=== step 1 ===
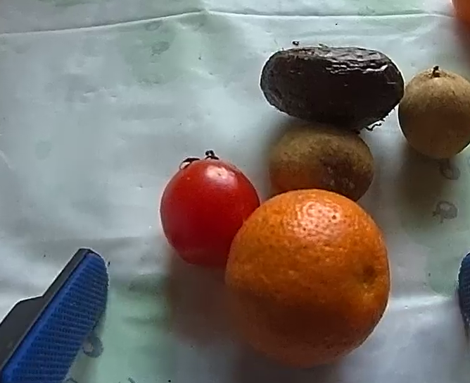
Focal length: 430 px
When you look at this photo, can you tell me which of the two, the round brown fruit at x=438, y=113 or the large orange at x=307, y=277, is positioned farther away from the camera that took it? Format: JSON {"estimate": "round brown fruit"}
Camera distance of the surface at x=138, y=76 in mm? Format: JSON {"estimate_mm": 153}
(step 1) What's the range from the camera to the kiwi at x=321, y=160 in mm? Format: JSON {"estimate_mm": 108}
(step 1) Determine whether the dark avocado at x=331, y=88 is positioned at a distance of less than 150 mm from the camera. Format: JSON {"estimate": true}
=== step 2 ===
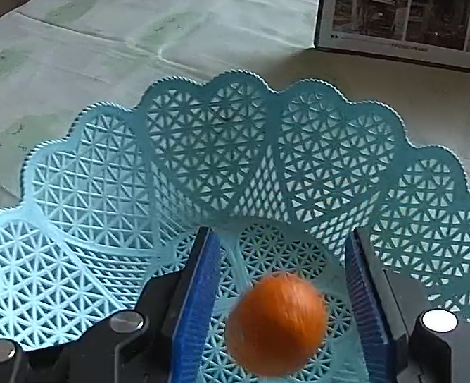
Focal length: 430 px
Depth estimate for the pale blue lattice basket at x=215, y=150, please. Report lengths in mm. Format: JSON {"estimate_mm": 241}
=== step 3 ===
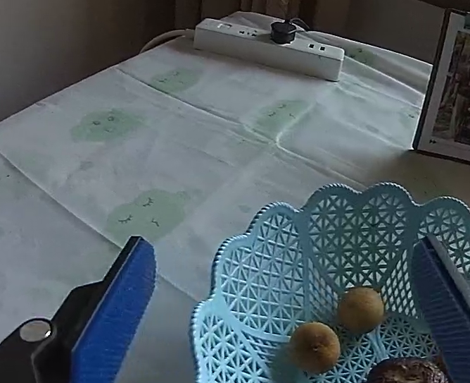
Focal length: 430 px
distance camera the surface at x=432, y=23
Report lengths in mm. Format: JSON {"estimate_mm": 764}
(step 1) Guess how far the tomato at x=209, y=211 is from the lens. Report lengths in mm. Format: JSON {"estimate_mm": 104}
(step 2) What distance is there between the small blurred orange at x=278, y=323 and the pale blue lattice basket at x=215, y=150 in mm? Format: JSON {"estimate_mm": 133}
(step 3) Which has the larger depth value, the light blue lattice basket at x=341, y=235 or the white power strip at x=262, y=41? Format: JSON {"estimate": "white power strip"}
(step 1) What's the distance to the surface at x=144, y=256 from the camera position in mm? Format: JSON {"estimate_mm": 122}
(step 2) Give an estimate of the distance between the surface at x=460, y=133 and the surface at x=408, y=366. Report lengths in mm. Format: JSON {"estimate_mm": 280}
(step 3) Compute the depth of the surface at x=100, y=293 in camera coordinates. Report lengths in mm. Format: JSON {"estimate_mm": 93}
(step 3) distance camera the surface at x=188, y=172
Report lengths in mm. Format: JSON {"estimate_mm": 337}
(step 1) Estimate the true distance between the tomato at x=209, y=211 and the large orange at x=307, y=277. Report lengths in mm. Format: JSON {"estimate_mm": 32}
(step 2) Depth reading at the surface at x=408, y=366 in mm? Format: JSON {"estimate_mm": 72}
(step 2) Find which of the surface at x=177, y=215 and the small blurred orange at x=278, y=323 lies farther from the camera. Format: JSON {"estimate": "surface at x=177, y=215"}
